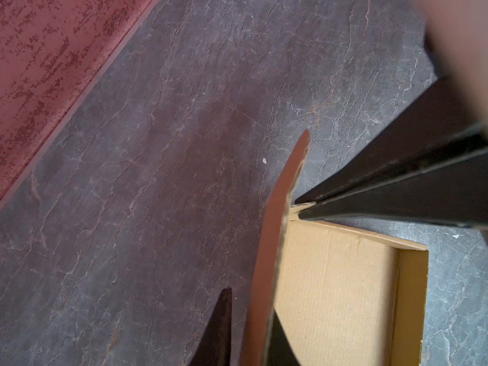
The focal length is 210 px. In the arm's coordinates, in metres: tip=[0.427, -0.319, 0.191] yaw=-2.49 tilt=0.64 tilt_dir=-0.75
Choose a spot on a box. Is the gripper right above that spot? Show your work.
Box: pixel (340, 280)
Going straight down, the gripper lands at: (241, 300)
Error right in the picture ≈ 0.099 m
Error up in the picture ≈ -0.035 m (measured parallel to the ground, though from here the point appears above the landing spot)
Picture right, in the arm's axes = (cos(yaw), sin(yaw)) = (cos(-2.49), sin(-2.49)) = (-0.795, -0.606)
Picture up, in the arm's axes = (-sin(yaw), cos(yaw)) = (0.606, -0.795)
Move = error right · picture right + error up · picture up = 0.099 · (-0.795, -0.606) + (-0.035) · (0.606, -0.795) = (-0.100, -0.032) m
Target = tip + move = (0.427, -0.319) + (-0.100, -0.032) = (0.327, -0.351) m
Distance to move = √((-0.100)² + (-0.032)²) = 0.105 m
Lined up (within 0.02 m)? 0.105 ≥ 0.02, so no
